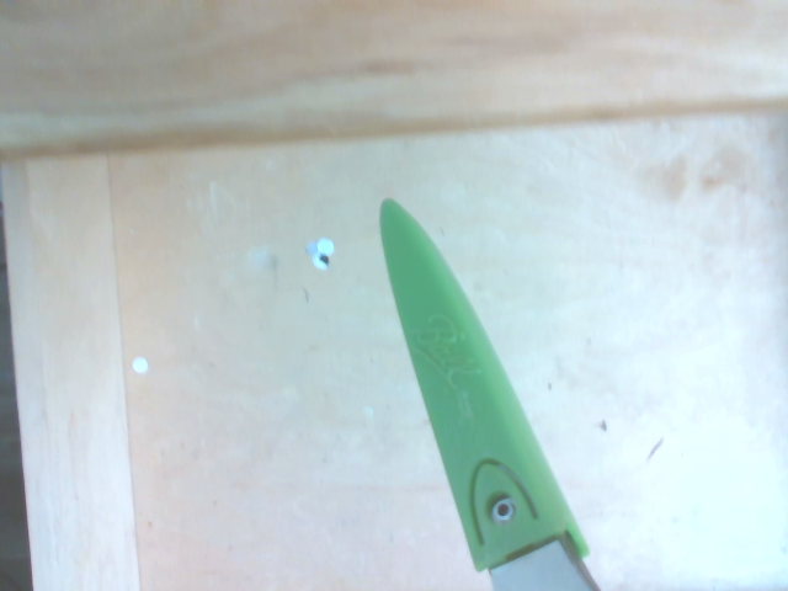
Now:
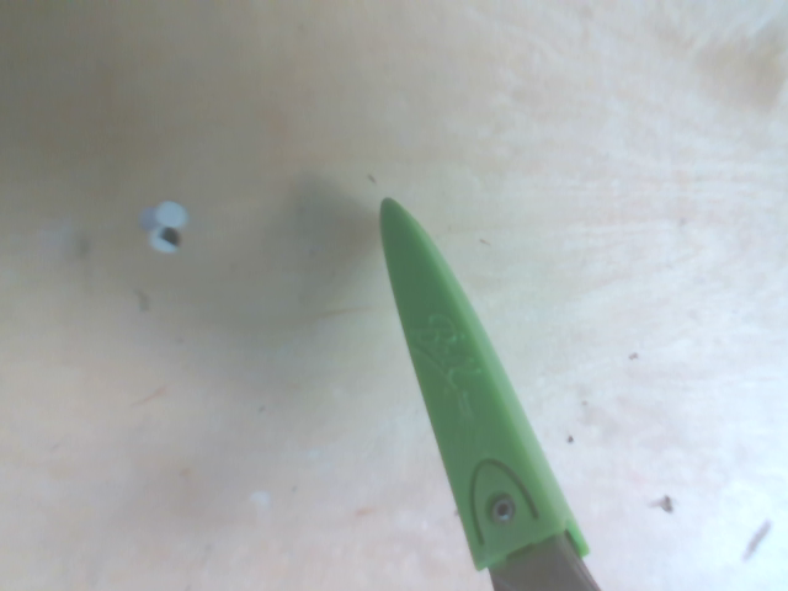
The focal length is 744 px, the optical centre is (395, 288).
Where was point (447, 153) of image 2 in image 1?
[487, 218]
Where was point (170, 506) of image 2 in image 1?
[317, 413]
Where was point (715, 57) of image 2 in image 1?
[645, 171]
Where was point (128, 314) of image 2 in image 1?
[299, 302]
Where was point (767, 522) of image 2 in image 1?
[662, 438]
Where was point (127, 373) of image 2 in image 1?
[296, 336]
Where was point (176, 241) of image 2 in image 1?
[327, 262]
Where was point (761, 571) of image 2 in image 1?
[656, 469]
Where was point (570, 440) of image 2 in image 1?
[550, 387]
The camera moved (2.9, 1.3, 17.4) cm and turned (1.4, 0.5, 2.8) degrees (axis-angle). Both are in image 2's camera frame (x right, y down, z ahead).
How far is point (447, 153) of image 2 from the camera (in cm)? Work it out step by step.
Same point in image 1: (487, 218)
Lens distortion: small
With the camera's turn undone = (487, 218) rotated by (-1.4, -0.5, -2.8) degrees = (477, 232)
Parallax in y = 232 − 153 = 79 px
Pixels from centre = 232 − 288 = -56 px
Depth = (focal length × move down − pixels from centre × move ahead) ÷ parallax = (744 × 1.3 − (-56) × 17.4) ÷ 79 = (967.2 − (-974.4)) ÷ 79 = 1941.6 ÷ 79 = 24.6 cm
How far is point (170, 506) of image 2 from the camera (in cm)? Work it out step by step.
Same point in image 1: (317, 413)
Lens distortion: small
With the camera's turn undone = (317, 413) rotated by (-1.4, -0.5, -2.8) degrees = (317, 436)
Parallax in x = 317 − 170 = 147 px
Pixels from centre = 317 − 395 = -78 px
Depth = (focal length × move right − pixels from centre × move ahead) ÷ parallax = (744 × 2.9 − (-78) × 17.4) ÷ 147 = (2157.6 − (-1357.2)) ÷ 147 = 3514.8 ÷ 147 = 23.9 cm
